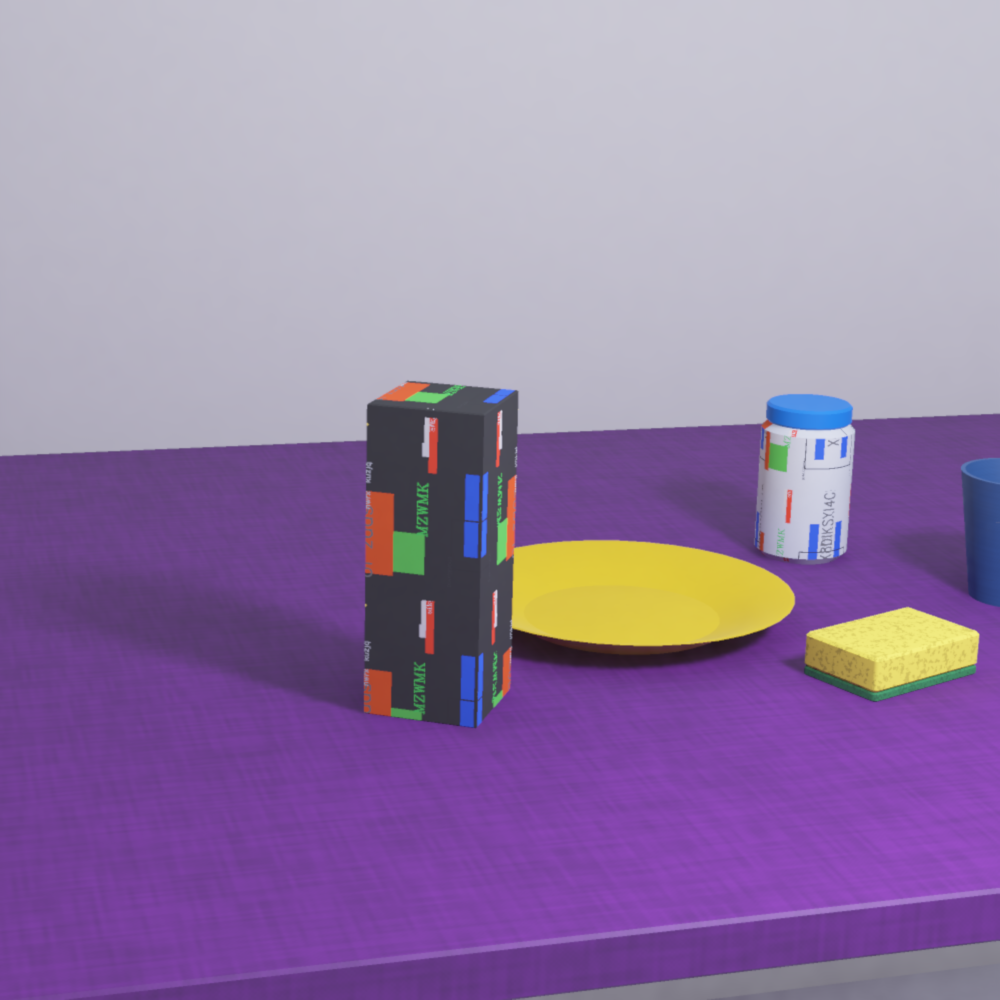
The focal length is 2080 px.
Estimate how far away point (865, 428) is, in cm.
204.8
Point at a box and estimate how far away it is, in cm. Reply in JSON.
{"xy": [439, 551], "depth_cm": 122.6}
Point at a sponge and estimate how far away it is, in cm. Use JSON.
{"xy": [891, 654], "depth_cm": 131.0}
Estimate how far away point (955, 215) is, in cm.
205.7
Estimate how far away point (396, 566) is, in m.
1.237
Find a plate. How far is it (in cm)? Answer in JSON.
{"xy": [640, 596], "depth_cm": 149.4}
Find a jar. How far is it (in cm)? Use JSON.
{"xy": [804, 478], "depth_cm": 157.2}
